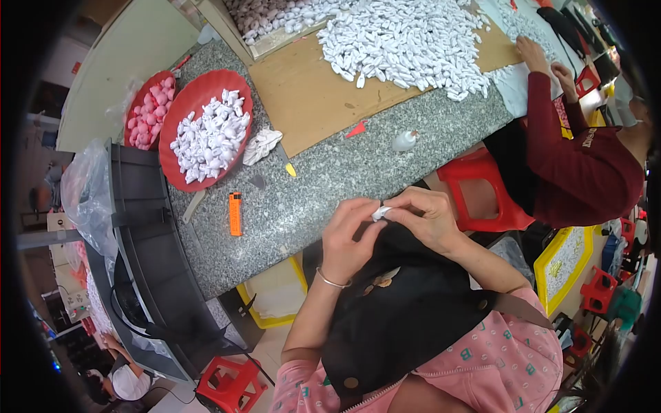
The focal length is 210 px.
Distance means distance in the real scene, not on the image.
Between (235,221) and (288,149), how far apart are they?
6.42 inches

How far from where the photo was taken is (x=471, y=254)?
0.259m

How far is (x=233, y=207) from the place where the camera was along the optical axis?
1.156 ft

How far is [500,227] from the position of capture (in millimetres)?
682

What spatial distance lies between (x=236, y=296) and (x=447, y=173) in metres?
1.345

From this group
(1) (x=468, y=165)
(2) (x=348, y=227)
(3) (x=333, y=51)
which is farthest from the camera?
(1) (x=468, y=165)

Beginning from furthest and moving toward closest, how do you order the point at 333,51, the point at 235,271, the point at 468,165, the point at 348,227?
1. the point at 468,165
2. the point at 235,271
3. the point at 333,51
4. the point at 348,227

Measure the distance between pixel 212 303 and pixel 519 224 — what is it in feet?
5.560

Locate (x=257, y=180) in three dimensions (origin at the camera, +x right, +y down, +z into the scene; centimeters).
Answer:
(-14.7, -4.3, 35.7)

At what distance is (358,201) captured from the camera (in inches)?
11.41

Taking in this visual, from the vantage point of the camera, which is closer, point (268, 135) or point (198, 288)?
point (268, 135)

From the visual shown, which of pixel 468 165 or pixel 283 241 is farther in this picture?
pixel 468 165

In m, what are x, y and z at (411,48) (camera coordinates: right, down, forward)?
(0.129, -0.282, 0.291)

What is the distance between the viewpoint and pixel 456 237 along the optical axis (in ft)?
0.843

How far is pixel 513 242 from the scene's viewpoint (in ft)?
2.623

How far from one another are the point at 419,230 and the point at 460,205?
0.827m

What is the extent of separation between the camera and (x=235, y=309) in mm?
1037

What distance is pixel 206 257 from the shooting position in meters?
0.378

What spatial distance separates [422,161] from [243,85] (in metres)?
0.359

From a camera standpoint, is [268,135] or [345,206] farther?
[268,135]

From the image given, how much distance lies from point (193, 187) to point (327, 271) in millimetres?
311

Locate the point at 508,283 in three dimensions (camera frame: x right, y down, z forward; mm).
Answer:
(290, 136, 259)

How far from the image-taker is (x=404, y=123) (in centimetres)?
33.8
